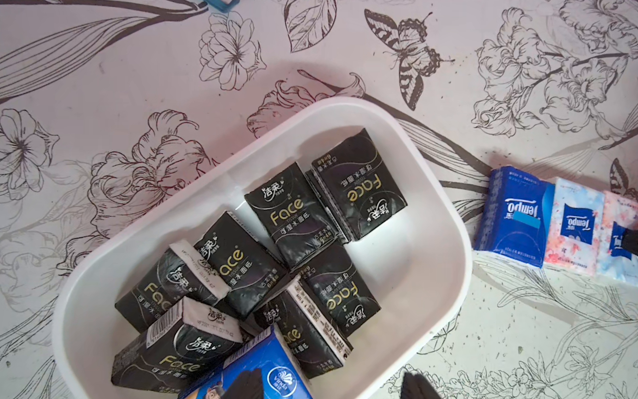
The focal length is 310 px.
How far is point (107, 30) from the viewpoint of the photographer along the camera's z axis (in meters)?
0.26

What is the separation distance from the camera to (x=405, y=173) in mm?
227

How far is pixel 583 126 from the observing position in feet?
1.00

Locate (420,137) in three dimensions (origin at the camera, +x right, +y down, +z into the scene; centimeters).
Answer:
(9.3, -5.2, 28.2)

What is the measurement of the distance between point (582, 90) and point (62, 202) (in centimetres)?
47.9

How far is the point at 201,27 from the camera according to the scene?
10.68 inches

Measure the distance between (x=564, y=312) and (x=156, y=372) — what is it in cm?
34.4

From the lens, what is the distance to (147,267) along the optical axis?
21.8 cm

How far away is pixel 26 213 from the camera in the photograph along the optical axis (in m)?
0.24

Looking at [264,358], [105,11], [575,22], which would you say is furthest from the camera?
[575,22]

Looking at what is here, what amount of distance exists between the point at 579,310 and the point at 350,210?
25.3 centimetres

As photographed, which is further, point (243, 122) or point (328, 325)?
point (243, 122)

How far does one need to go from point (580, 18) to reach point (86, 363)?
1.664 feet

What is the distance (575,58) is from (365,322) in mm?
331

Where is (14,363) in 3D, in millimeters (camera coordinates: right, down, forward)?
(-215, 109, 225)

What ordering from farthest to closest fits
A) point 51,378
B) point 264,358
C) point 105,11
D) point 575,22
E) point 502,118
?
point 575,22 > point 502,118 > point 105,11 > point 51,378 > point 264,358

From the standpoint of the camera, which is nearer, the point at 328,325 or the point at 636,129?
the point at 328,325

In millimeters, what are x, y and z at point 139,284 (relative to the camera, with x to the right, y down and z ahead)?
(-117, 52, 206)

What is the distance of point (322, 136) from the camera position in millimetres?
239

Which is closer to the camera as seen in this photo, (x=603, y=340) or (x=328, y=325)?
(x=328, y=325)

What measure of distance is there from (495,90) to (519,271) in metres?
0.16

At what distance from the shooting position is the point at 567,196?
26.2 cm

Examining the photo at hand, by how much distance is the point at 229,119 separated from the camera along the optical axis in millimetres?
264
